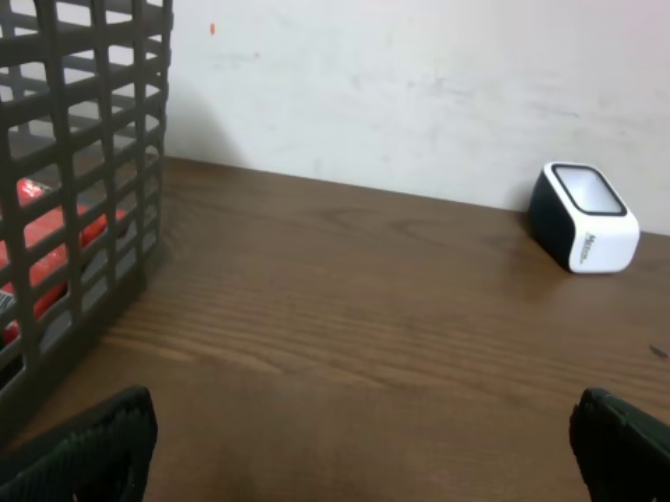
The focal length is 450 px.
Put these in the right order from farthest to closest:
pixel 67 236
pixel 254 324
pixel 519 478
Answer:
pixel 254 324 → pixel 519 478 → pixel 67 236

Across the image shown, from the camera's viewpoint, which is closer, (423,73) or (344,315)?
(344,315)

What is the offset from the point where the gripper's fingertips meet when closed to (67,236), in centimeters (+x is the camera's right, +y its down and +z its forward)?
(-14.4, -4.2, 14.9)

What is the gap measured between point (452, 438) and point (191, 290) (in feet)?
0.762

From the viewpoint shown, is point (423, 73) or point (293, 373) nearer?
point (293, 373)

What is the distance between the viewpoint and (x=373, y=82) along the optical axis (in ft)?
1.743

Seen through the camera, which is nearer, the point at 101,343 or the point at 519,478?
the point at 519,478

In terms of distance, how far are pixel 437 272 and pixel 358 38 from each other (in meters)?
0.278

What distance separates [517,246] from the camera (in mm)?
516

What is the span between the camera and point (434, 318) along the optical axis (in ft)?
1.264

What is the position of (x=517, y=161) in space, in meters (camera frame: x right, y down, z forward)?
(0.232, -0.115, 0.565)

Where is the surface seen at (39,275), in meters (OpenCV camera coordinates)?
(-0.153, 0.013, 0.243)

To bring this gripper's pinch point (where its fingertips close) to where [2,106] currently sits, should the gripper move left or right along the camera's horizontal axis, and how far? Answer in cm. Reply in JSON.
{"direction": "left", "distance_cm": 13.1}

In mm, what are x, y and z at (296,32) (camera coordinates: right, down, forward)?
(-43, -245, 511)

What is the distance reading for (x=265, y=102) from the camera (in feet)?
1.823

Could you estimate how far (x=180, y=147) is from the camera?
1.963 ft

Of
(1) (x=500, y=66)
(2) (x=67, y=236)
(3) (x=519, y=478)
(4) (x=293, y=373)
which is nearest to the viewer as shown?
(2) (x=67, y=236)

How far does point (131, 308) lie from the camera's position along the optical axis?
13.97 inches

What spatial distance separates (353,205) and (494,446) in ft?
1.094

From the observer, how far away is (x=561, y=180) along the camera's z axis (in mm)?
493

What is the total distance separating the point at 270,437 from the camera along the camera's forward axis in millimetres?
273

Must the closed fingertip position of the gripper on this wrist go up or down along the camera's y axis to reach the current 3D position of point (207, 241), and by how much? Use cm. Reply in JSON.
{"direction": "up", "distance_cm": 4.3}

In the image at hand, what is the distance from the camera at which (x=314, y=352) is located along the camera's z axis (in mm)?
337

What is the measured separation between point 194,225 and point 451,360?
286 millimetres

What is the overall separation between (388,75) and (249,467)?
43.8 centimetres

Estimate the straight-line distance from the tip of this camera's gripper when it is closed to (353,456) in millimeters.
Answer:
195

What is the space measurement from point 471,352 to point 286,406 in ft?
0.502
